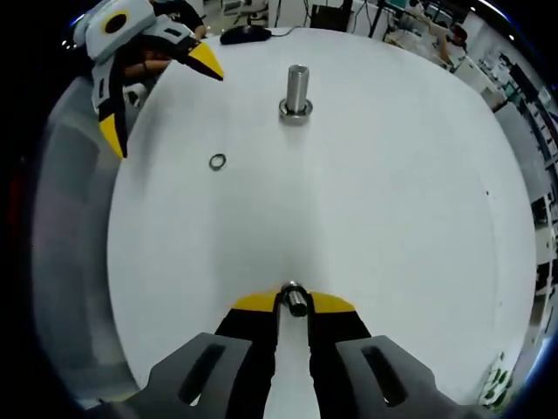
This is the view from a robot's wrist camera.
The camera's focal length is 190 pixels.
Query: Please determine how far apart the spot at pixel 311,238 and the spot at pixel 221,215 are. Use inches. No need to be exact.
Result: 3 inches
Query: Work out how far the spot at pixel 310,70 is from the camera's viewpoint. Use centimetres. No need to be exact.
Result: 22 centimetres
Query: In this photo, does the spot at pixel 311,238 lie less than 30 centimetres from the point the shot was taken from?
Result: yep
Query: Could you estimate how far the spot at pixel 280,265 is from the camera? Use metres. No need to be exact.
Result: 0.15 metres
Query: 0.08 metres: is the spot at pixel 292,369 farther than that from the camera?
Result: yep
